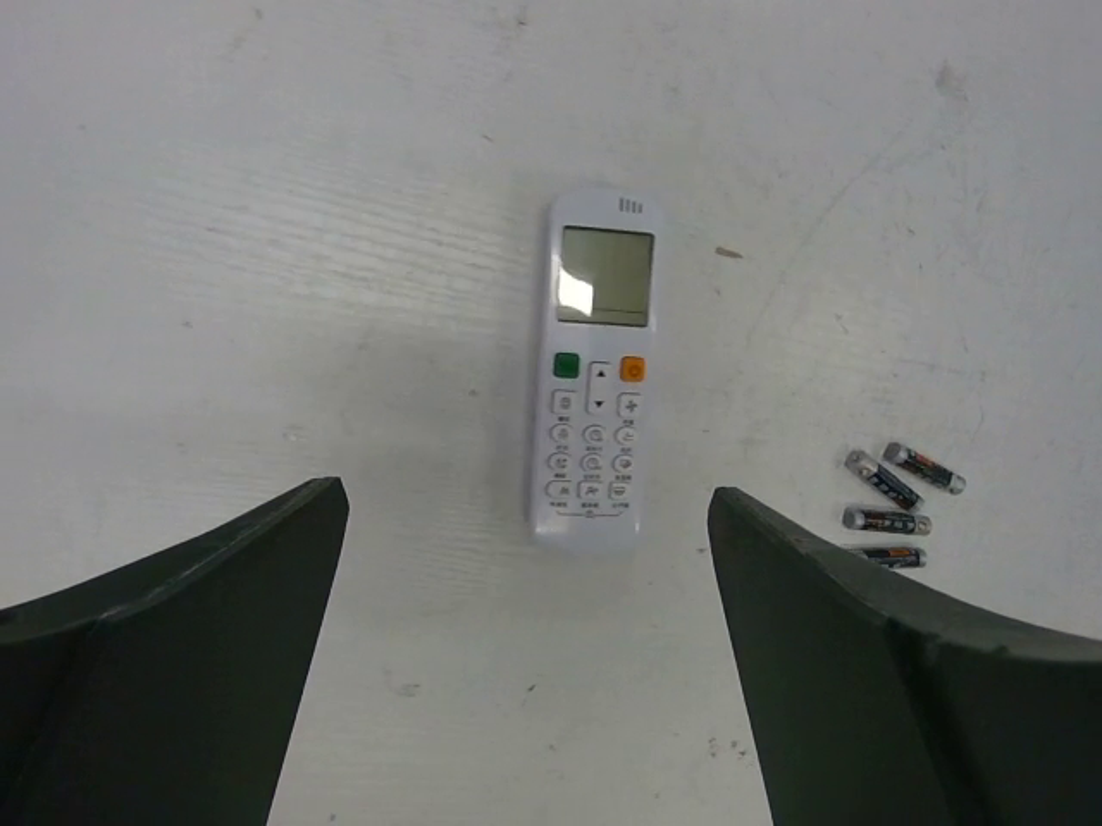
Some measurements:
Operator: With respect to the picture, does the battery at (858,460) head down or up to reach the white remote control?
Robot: up
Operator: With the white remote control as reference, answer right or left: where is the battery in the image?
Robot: right
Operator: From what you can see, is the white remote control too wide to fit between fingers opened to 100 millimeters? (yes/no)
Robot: no
